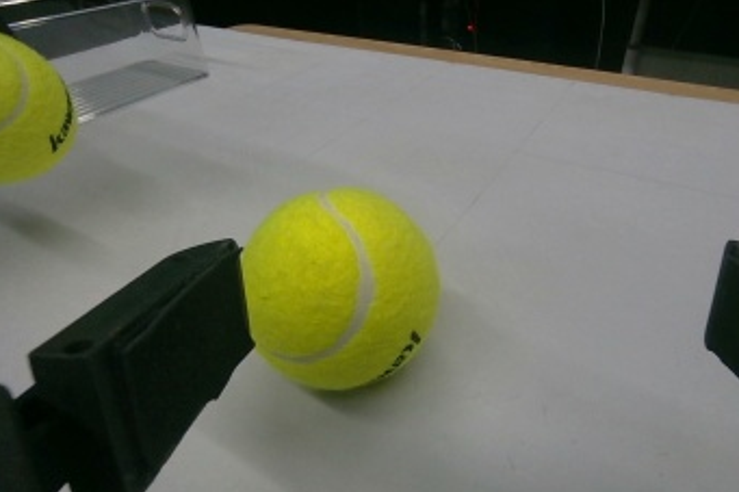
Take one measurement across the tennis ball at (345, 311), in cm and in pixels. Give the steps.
Physical size: about 6.0 cm
Edge pixels: (326, 191), (358, 385)
Apparent size = sqrt((358 - 326)^2 + (385 - 191)^2) = 197 px
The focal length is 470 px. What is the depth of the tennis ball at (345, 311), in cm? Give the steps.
Distance from the camera = focal length * physical size / apparent size = 470 * 6.0 / 197 = 14.3 cm
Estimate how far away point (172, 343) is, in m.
0.065
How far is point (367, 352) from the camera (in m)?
0.136
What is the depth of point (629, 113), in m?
0.353
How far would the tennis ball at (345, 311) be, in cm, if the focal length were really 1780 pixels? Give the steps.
Distance from the camera = focal length * physical size / apparent size = 1780 * 6.0 / 197 = 54.2 cm
